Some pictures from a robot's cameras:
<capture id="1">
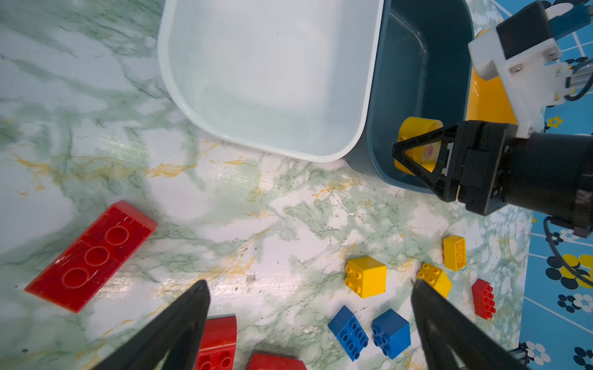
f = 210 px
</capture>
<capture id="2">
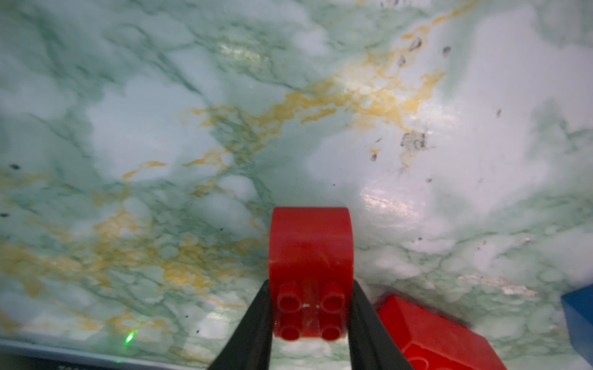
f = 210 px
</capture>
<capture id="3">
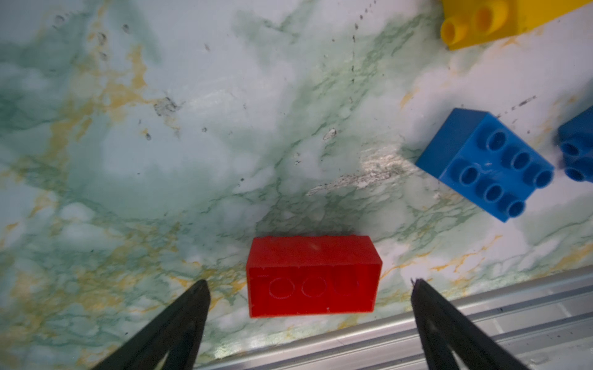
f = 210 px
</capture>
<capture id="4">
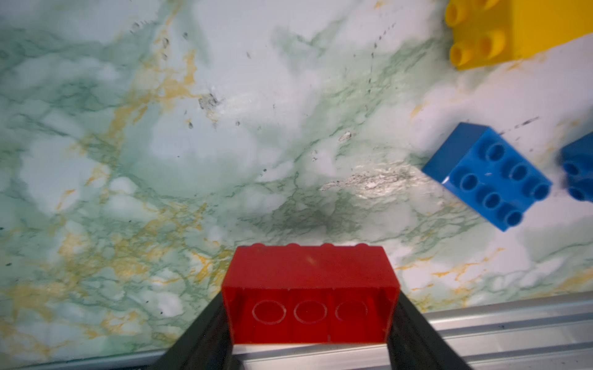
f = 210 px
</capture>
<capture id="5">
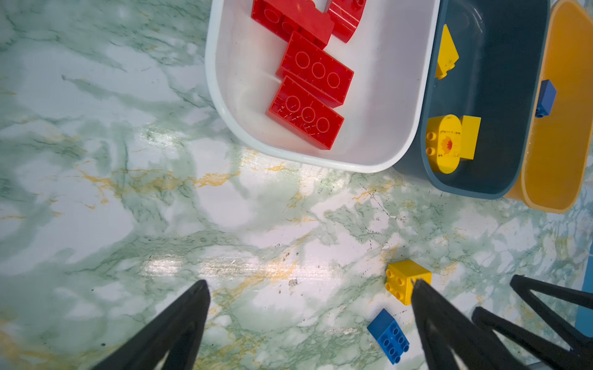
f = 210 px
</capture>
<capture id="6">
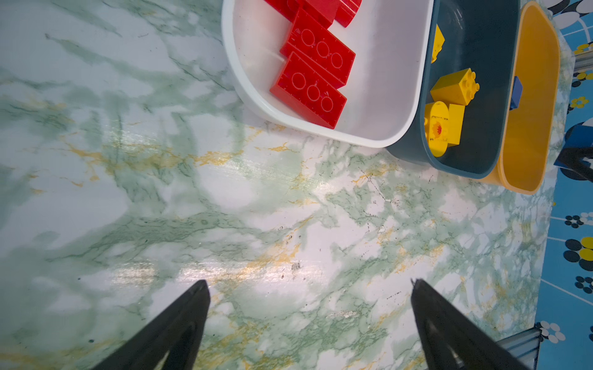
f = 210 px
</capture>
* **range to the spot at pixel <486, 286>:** 41 centimetres.
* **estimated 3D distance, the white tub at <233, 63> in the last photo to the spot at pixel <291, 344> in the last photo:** 25 centimetres.
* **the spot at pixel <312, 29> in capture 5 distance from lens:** 17 centimetres.
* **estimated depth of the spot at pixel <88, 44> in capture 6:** 13 centimetres.
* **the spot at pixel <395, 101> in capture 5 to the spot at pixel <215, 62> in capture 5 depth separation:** 8 centimetres.
